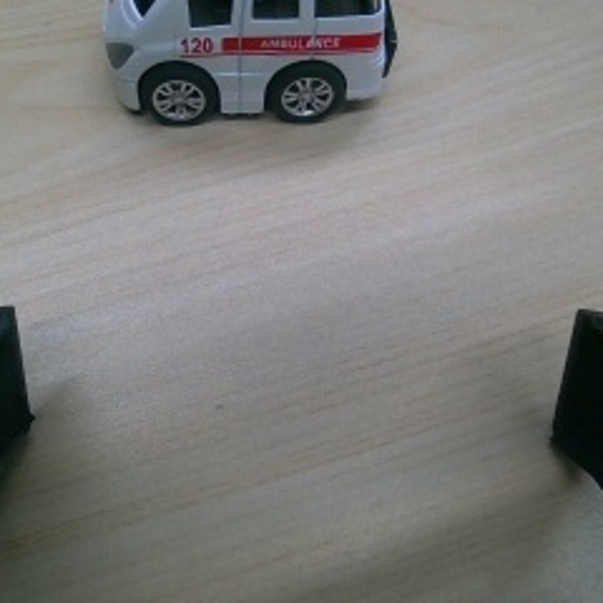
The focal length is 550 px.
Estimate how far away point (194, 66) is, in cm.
11.4
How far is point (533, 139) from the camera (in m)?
0.125
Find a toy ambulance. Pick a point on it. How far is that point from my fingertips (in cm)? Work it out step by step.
Where the fingertips would meet: pixel (287, 338), depth ≈ 11.4 cm
Toy ambulance: pixel (249, 56), depth ≈ 11.2 cm
Ahead = object depth - fingertip depth = 11.2 - 11.4 = -0.2 cm
Right of the fingertips ≈ -0.8 cm
Down from the fingertips ≈ -5.8 cm
Distance = √(ahead² + right² + down²) = √((-0.2)² + (-0.8)² + (-5.8)²) = 5.9 cm
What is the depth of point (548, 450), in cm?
9.3
